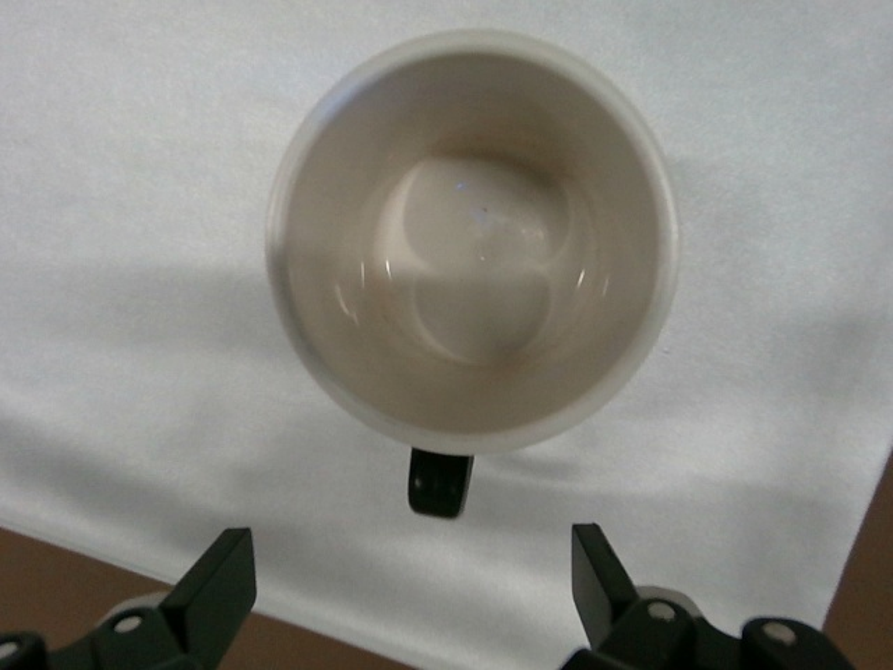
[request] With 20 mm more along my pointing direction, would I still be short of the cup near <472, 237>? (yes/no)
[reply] yes
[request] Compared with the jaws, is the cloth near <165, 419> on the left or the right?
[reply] left
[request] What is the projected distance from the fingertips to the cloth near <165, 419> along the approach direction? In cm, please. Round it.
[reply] 7 cm
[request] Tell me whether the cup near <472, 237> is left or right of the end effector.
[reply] right
